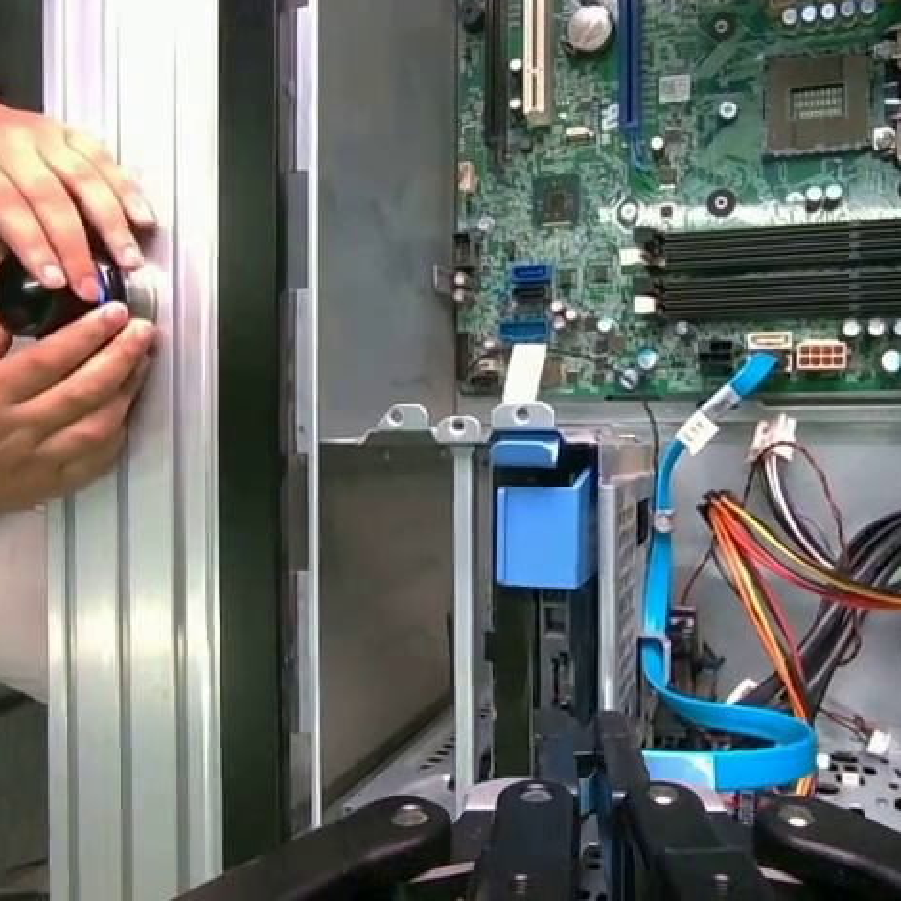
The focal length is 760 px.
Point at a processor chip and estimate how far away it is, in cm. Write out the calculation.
Location: (817, 104)
Opposite edges: (767, 104), (869, 104)
Span in the image = 869 - 767 = 102 px
Physical span ≈ 3.9 cm
Distance = focal length × physical span / span in the image = 760 × 3.9 / 102 = 29.1 cm
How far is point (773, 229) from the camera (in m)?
0.309
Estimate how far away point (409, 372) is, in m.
0.311
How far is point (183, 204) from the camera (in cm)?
41.6
